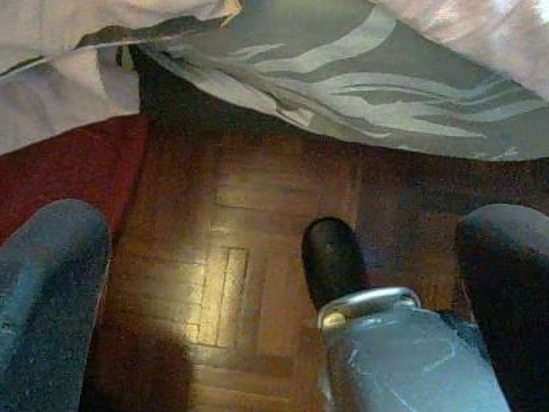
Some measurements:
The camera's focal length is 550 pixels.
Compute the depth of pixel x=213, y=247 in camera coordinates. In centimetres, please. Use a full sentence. Seen from the camera, pixel x=213, y=247 lies at a depth of 67.9 centimeters.
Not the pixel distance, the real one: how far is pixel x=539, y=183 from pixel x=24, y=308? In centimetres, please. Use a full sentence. The straight-line distance between pixel x=539, y=183 and pixel x=24, y=308 is 68.5 centimeters.
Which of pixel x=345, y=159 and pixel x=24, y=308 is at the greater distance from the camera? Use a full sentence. Of pixel x=345, y=159 and pixel x=24, y=308, the more distant from the viewpoint is pixel x=345, y=159.
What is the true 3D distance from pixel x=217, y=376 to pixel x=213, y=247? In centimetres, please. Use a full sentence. Pixel x=217, y=376 and pixel x=213, y=247 are 16.3 centimeters apart.
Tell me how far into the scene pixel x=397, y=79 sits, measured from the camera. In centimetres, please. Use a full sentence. Pixel x=397, y=79 appears at a camera distance of 32.1 centimeters.
